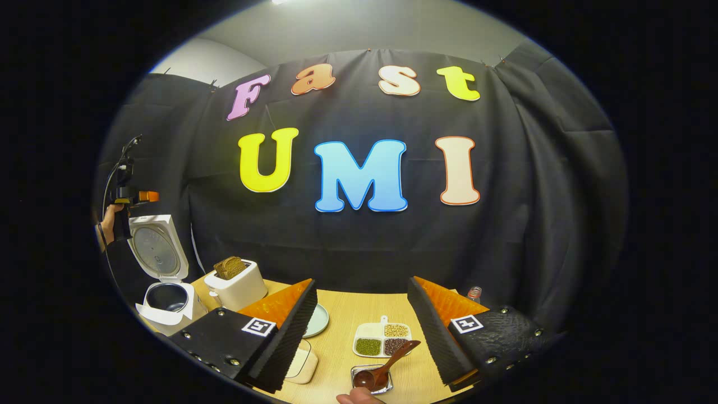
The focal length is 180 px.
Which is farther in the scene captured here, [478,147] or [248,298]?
[478,147]

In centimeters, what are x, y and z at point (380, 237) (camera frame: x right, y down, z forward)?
(7.5, 13.5, 65.2)

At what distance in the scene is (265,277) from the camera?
2.352ft

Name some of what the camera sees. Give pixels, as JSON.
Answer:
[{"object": "small metal holder", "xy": [355, 370]}, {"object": "rice cooker", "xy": [169, 301]}]

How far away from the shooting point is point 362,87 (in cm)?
63.0

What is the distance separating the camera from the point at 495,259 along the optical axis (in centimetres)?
54.0

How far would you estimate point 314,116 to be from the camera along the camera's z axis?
65.0 centimetres

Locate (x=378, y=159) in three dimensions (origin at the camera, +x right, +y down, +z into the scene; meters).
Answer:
(0.068, -0.189, 0.635)

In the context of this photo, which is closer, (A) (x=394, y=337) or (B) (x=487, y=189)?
(A) (x=394, y=337)

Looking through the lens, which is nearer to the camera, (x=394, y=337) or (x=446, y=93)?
(x=394, y=337)

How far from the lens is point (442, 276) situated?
0.635 meters

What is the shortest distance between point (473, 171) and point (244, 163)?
97.8 centimetres

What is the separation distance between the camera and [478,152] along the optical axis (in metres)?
0.588

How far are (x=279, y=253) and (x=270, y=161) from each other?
0.452 metres

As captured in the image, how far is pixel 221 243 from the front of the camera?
0.718m

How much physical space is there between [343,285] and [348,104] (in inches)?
33.70

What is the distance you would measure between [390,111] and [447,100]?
11.33 inches

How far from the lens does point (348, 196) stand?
653mm
